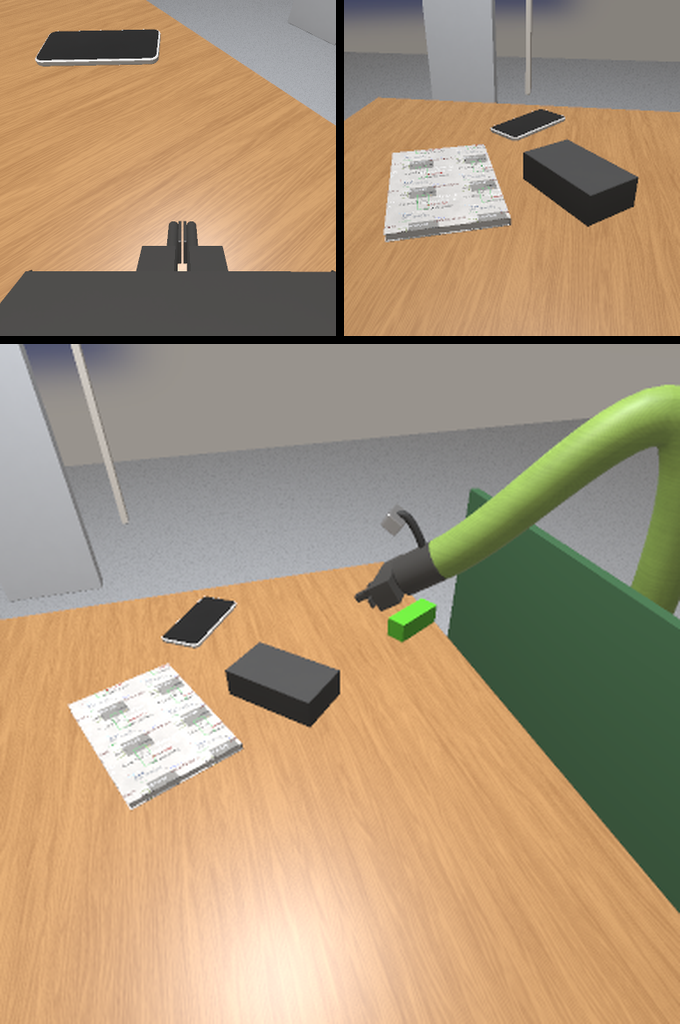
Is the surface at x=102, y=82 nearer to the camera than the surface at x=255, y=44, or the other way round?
surface at x=102, y=82

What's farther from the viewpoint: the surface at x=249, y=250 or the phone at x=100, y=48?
phone at x=100, y=48

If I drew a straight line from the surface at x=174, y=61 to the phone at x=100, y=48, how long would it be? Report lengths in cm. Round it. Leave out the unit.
10

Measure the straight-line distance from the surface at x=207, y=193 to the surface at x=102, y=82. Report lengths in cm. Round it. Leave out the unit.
19

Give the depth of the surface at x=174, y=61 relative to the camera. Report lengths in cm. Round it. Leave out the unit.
32

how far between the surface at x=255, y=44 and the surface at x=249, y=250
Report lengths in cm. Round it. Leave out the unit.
205

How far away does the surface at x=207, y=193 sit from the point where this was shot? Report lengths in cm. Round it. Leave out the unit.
20

